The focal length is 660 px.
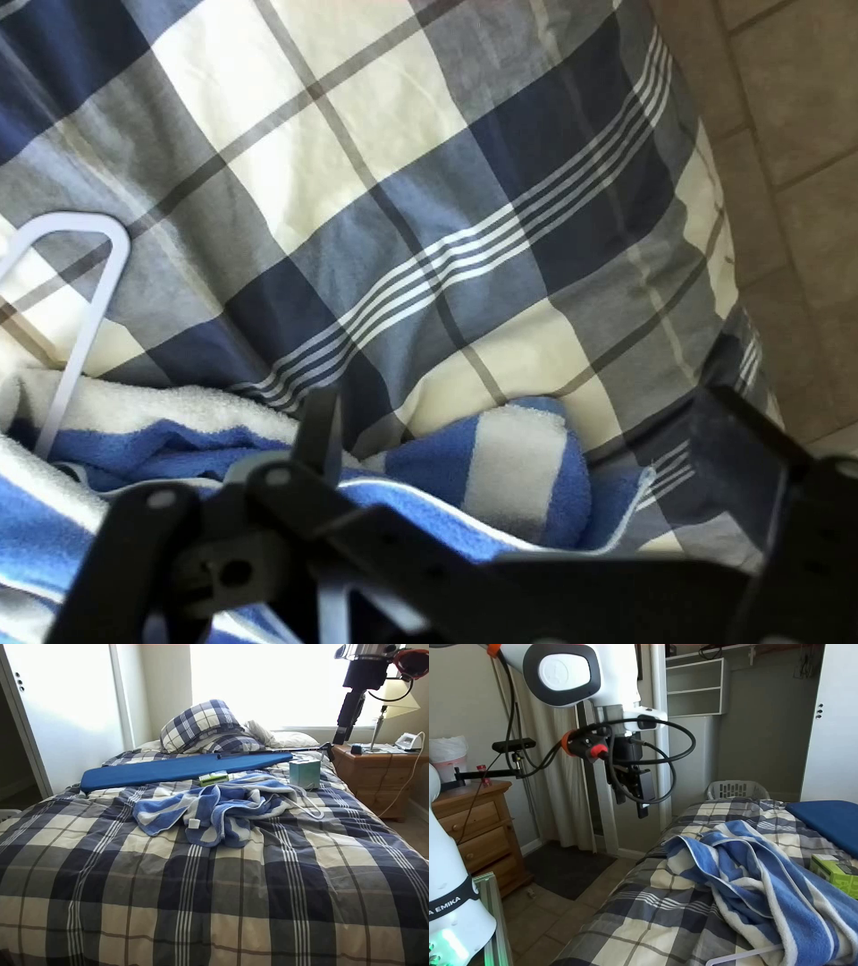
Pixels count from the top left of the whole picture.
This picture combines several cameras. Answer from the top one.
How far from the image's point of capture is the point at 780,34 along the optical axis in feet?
3.563

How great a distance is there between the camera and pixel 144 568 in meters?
0.090

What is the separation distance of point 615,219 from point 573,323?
0.279ft

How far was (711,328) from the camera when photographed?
59.6 centimetres

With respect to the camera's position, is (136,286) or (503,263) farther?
(503,263)

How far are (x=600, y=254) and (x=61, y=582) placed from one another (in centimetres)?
46.1

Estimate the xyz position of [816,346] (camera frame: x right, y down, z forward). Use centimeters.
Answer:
(77.7, 4.9, 135.7)

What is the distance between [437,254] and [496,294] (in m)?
0.056

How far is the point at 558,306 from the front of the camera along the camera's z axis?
0.512 m

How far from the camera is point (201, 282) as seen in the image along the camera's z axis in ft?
1.474

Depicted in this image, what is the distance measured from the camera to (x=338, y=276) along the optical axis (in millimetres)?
472

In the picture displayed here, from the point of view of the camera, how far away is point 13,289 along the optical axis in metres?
0.446

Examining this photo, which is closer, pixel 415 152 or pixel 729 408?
pixel 729 408

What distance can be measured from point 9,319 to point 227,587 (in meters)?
0.439

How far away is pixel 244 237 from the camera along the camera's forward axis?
0.451m

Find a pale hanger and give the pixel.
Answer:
(100, 296)

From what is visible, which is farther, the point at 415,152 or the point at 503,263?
the point at 503,263

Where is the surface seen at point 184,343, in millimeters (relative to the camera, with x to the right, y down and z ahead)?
(-178, 16, 470)
